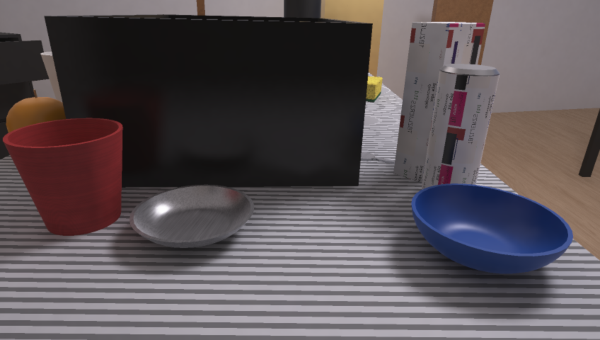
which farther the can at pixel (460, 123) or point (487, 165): point (487, 165)
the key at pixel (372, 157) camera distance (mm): 504
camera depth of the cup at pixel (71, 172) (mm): 294
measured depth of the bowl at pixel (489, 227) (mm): 337
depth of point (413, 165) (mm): 441
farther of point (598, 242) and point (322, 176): point (598, 242)
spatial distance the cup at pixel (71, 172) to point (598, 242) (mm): 2146
